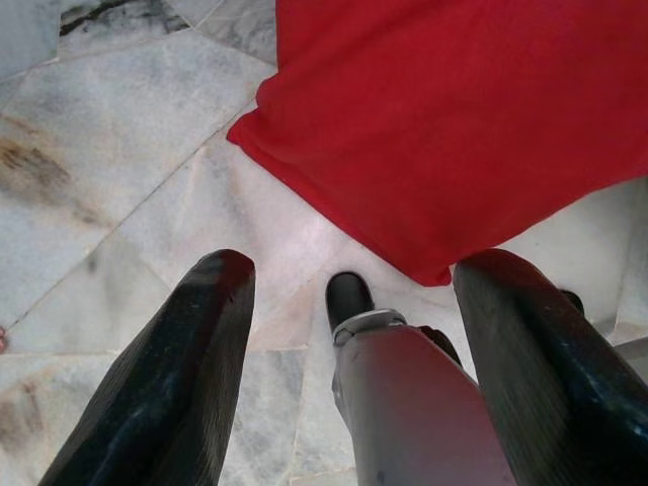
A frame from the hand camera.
Q1. How far into the scene is the spot at pixel (218,439), counting from the camera?
a. 104 mm
b. 153 mm
c. 71 mm
d. 49 mm
A1. c. 71 mm

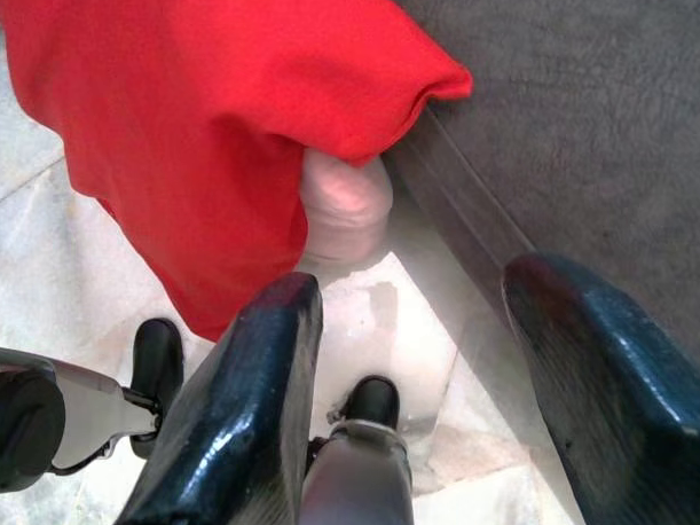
Q2. How far into the scene is the spot at pixel (352,288), counting from the camera?
a. 1210 mm
b. 640 mm
A2. b. 640 mm

